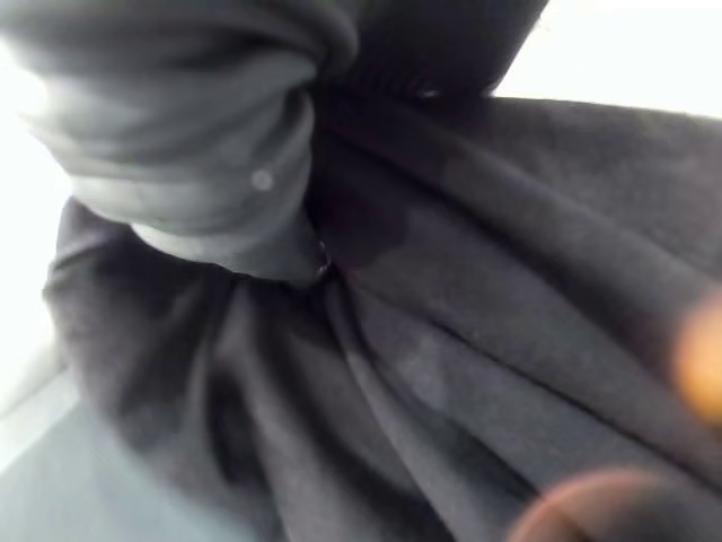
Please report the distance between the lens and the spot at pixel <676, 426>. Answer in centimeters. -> 6.3 cm
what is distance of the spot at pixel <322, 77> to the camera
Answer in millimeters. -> 65 mm
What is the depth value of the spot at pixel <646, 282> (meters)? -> 0.069 m
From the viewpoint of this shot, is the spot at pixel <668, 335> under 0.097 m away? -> yes
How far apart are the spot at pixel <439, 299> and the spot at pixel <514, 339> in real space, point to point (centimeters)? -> 1.6 cm
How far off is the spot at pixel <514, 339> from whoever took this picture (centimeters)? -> 7.1 cm
